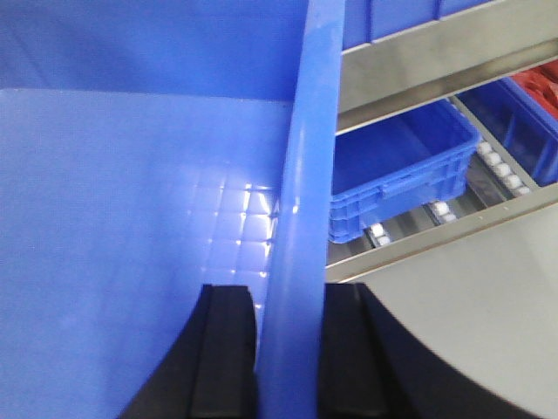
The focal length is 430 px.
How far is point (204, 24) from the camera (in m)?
0.312
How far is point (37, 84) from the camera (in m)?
0.379
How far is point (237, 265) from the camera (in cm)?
28.3
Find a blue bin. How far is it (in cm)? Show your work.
Position in the image: (516, 120)
Edge pixels: (502, 143), (541, 107)
Span in the image = √((541 − 502)² + (143 − 107)²) = 53 px
Physical span ≈ 10.8 cm
Depth = focal length × physical span / span in the image = 430 × 10.8 / 53 = 87.6 cm
